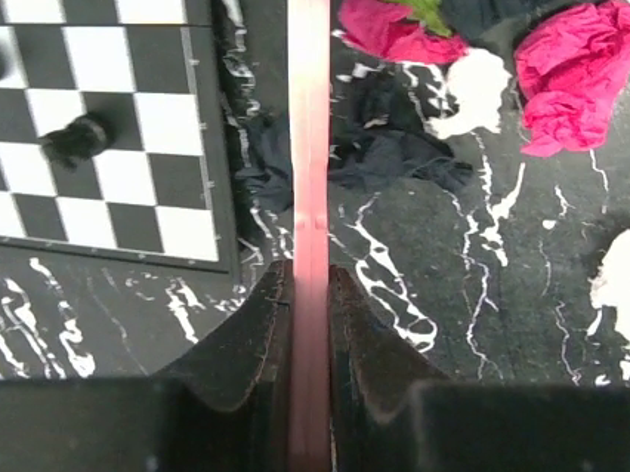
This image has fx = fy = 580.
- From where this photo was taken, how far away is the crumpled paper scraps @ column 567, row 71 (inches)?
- 9.7 in.
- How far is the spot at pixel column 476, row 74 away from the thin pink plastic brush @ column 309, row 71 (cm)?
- 16.5 cm.
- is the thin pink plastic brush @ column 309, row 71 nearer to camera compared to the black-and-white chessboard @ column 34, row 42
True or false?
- True.
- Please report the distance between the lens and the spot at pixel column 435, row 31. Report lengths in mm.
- 268 mm.
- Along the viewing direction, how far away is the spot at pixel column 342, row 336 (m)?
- 0.097 m.
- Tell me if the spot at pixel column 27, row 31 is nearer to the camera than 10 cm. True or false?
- False.
